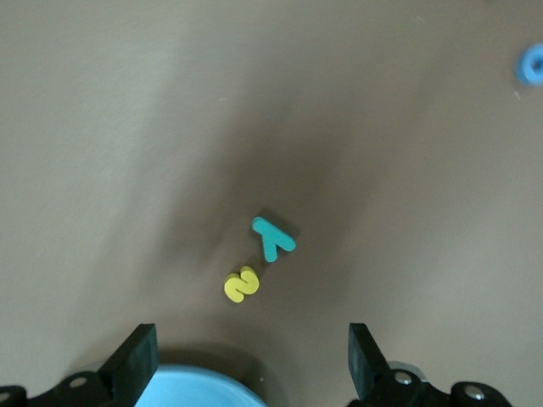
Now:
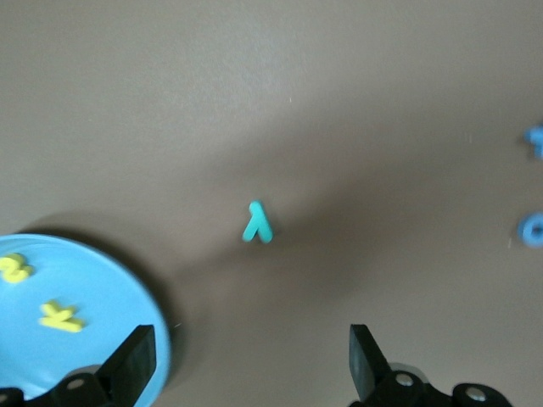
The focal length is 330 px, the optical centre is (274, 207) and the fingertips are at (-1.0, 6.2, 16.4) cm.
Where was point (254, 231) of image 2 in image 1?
[274, 247]
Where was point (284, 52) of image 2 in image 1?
[183, 55]
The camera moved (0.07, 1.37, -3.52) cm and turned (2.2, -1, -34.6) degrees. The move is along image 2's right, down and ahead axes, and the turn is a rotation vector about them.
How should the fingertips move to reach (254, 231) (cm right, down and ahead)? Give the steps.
In image 1: (274, 247)
Lens distortion: small
With the camera's turn undone = (274, 247) rotated by (-2.2, 1, 34.6) degrees = (253, 254)
Shift in y = 254 - 231 = 23 px
Pixels from centre = 254 - 207 = 47 px
Depth = (focal length * move down - pixels from centre * move ahead) / shift = (330 * 1.37 - 47 * (-3.52)) / 23 = (452.1 - (-165.44)) / 23 = 617.54 / 23 = 26.8 cm
Right of the camera = (x - centre x) * depth / focal length = (254 - 274) * 26.8 / 330 = -1.6 cm
Down from the camera = (y - centre y) * depth / focal length = (231 - 207) * 26.8 / 330 = 1.9 cm
Offset = (right, down, depth) - fingertips = (-1.6, 1.9, 26.8) - (-1.0, 6.2, 16.4) = (-0.6, -4.3, 10.4) cm
Would the fingertips close on that exact spot? no
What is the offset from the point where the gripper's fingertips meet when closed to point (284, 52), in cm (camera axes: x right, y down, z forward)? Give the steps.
In image 1: (183, 55)
Lens distortion: small
With the camera's turn undone = (183, 55) rotated by (-2.2, 1, 34.6) degrees = (287, 47)
Shift in y = 47 - 52 = -5 px, too small to triangulate
Estimated depth ~ 23.4 cm
Right of the camera = (x - centre x) * depth / focal length = (284 - 274) * 23.4 / 330 = 0.7 cm
Down from the camera = (y - centre y) * depth / focal length = (52 - 207) * 23.4 / 330 = -11.0 cm
Offset = (right, down, depth) - fingertips = (0.7, -11.0, 23.4) - (-1.0, 6.2, 16.4) = (1.7, -17.2, 7.0) cm
Would the fingertips close on that exact spot? no
